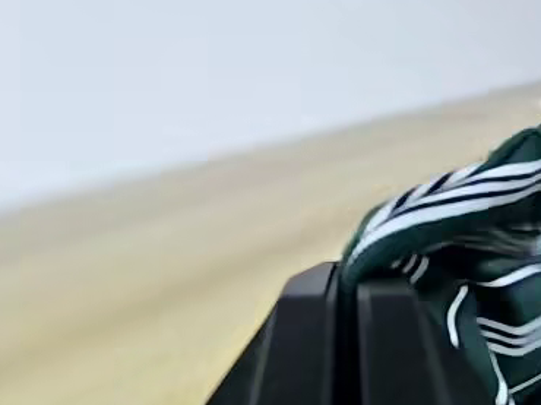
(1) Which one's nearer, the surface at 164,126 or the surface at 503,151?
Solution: the surface at 503,151
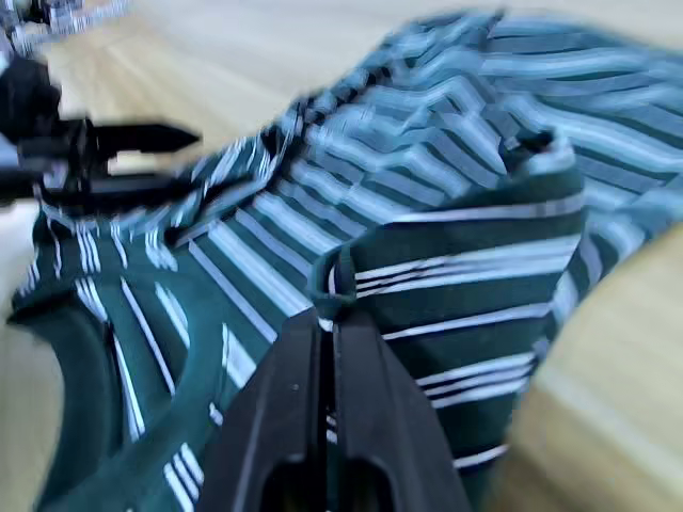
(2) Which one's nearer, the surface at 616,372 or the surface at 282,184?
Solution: the surface at 616,372
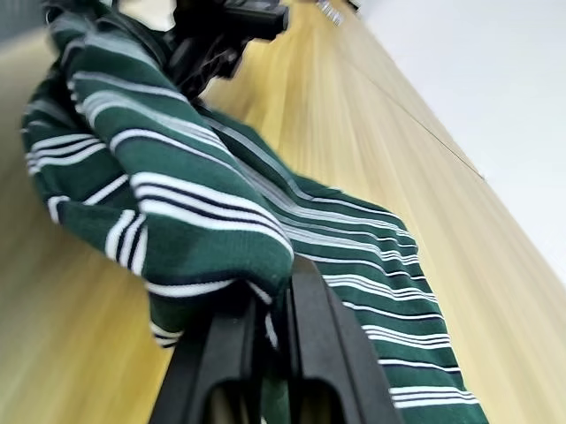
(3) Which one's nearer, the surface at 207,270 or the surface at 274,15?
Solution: the surface at 207,270
